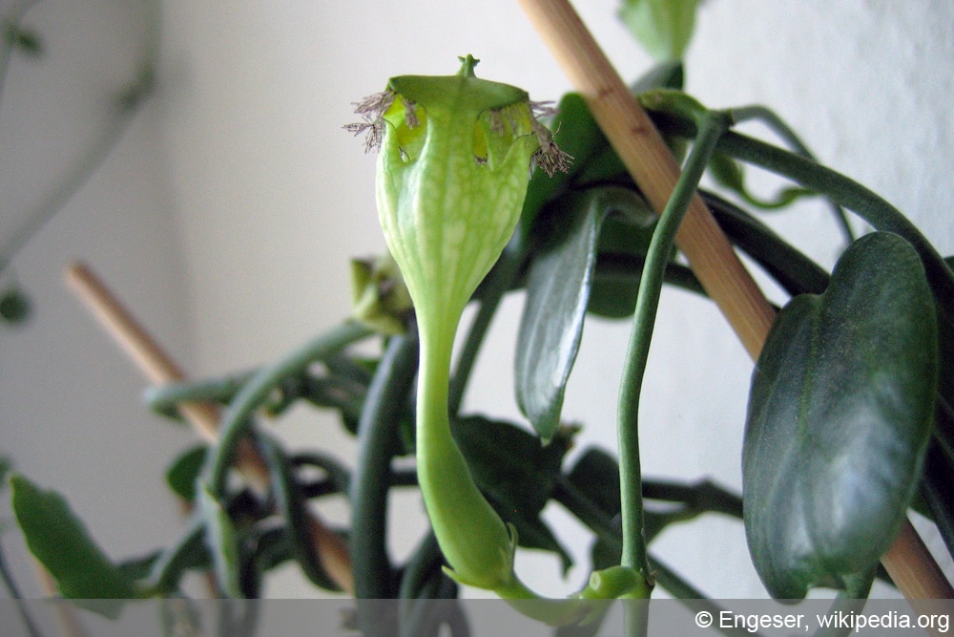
the thick fleshy leaf at column 839, row 419, width
A rough figure will do. Tell me briefly. -> About 1 inch.
What is the true length of the thick fleshy leaf at column 839, row 419, not its size in pixels? A rough figure will do. Tell me briefly. -> My estimate is 2 inches.
Please tell me the depth of the twining stem at column 644, row 337 as seen from the camera. A rough figure will do. Tell me briefly. -> About 5 inches from the camera.
